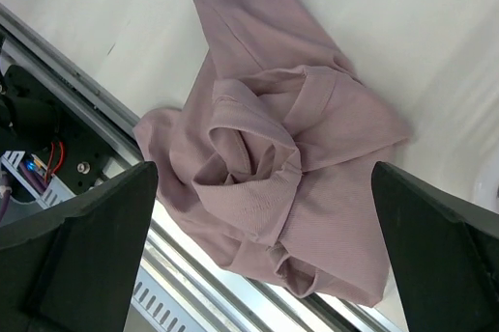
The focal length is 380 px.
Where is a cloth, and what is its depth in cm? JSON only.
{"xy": [269, 152], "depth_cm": 32.2}
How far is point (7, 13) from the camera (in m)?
0.520
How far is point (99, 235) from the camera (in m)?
0.100
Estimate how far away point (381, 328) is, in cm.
32.8
